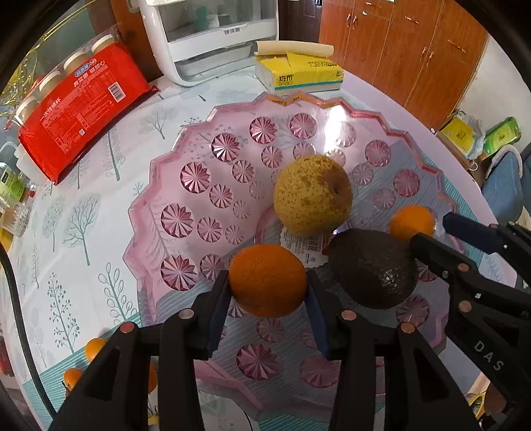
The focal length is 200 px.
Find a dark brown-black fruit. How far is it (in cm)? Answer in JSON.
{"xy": [375, 267], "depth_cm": 11.9}
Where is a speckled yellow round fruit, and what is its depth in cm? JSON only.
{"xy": [312, 199], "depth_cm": 13.9}
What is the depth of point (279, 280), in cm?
9.6
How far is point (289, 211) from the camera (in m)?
0.150
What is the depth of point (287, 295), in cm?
9.6
